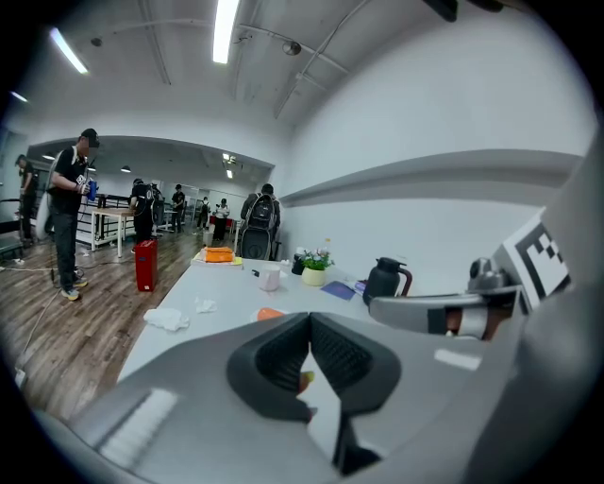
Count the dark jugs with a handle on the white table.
One jug.
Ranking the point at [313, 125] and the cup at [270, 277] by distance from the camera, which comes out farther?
The point at [313, 125].
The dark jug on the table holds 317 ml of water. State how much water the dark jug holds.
The dark jug holds 317 ml of water.
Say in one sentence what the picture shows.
The picture shows a gripper over a white table with assorted objects on it, in a large bright room where several people are standing.
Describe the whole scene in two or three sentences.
A wide-angle view from a gripper looks along a white table holding a dark jug, a potted plant, a light-coloured cup, crumpled white tissues and an orange item. Beyond it is a large room with a wood-look floor, white walls and ceiling lights. Several people in dark clothes are standing around in the background.
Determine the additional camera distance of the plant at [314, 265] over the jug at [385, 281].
194 mm.
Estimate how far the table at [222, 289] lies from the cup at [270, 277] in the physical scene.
183 mm.
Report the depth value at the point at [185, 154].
3437 mm.
